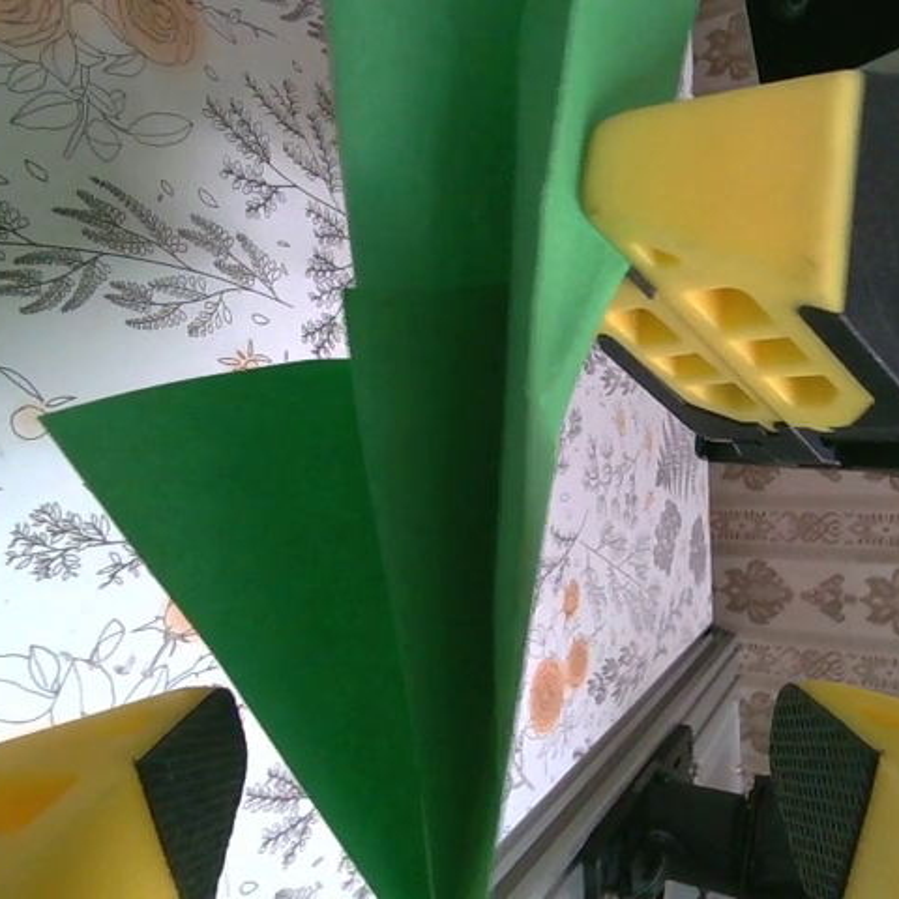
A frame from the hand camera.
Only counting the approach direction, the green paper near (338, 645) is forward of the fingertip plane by 0.6 cm.
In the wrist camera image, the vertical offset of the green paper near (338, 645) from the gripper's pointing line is 0.7 cm up.
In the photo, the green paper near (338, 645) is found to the left of the gripper.
